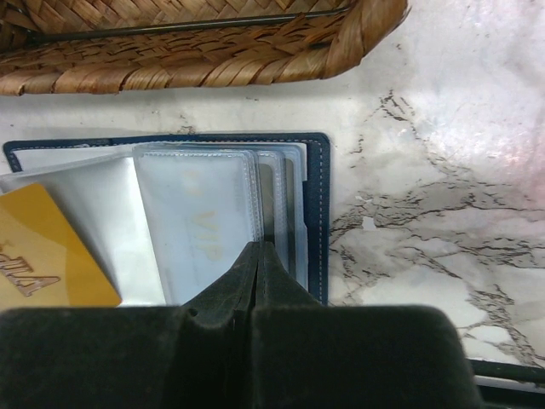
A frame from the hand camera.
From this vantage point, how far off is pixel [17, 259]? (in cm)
14 cm.
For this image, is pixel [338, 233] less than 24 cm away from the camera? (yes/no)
Yes.
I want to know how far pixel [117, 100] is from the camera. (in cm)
15 cm.
